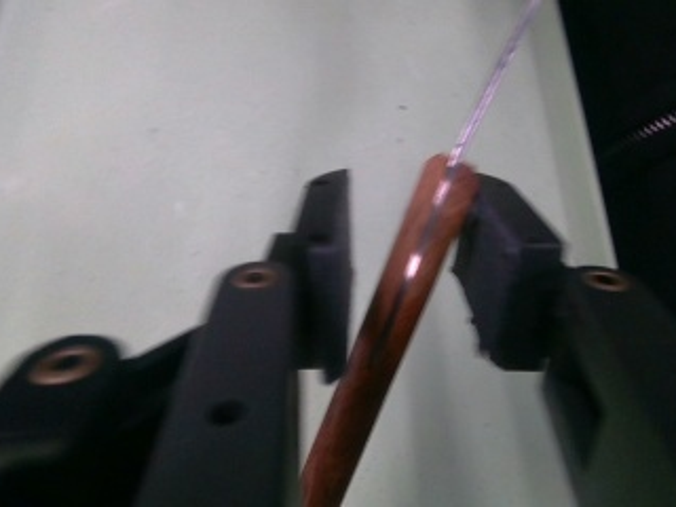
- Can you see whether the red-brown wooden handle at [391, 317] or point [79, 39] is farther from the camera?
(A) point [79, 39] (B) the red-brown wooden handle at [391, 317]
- A
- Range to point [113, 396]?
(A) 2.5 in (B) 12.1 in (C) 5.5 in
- A
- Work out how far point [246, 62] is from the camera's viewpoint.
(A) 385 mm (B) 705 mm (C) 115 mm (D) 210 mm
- D
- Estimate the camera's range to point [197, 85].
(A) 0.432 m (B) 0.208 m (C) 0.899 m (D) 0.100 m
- B
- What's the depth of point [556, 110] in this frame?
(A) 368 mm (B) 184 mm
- B
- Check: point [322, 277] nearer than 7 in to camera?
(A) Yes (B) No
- A
